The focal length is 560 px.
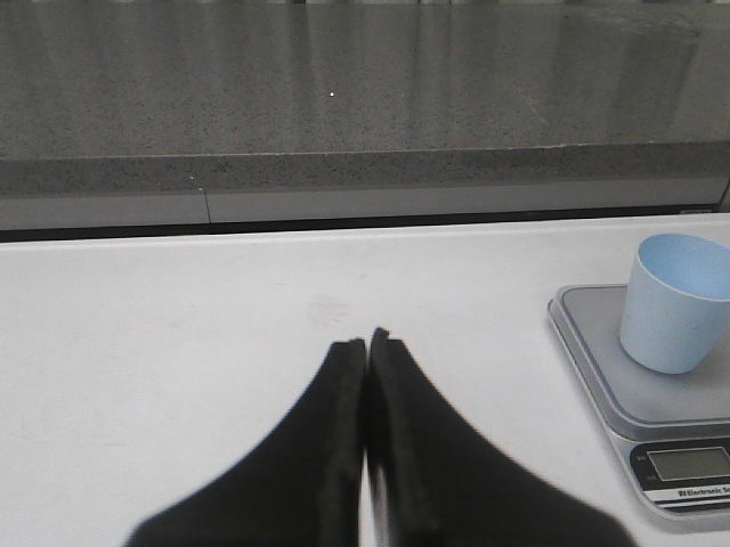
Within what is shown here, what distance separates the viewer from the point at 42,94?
666 millimetres

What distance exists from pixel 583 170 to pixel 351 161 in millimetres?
247

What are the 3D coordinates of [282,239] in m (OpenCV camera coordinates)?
(-0.090, -0.009, 0.601)

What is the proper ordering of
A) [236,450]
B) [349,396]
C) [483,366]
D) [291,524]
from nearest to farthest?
1. [291,524]
2. [349,396]
3. [236,450]
4. [483,366]

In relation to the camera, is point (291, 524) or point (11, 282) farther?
point (11, 282)

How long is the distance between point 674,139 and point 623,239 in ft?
0.38

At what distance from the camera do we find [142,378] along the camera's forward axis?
1.455ft

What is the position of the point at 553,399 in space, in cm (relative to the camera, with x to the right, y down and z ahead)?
(14.5, 11.7, 43.6)

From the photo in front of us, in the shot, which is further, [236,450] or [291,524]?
[236,450]

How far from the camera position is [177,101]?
65.3cm

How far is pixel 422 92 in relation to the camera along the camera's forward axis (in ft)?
2.27

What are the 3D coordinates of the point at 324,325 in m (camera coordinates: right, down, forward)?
(-0.037, 0.069, 0.497)

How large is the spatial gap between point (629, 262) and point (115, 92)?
24.03 inches

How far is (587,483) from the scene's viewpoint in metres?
0.38

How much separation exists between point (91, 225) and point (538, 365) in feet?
1.54

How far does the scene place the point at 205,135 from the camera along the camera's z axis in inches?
23.03

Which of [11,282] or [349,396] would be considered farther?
[11,282]

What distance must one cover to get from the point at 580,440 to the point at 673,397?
0.233 ft

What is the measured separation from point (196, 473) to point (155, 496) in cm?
2.8

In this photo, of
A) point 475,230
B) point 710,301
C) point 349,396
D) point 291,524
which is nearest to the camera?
point 291,524

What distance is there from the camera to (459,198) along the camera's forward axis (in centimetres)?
61.9

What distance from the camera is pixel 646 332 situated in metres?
0.40

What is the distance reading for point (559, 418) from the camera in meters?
0.42
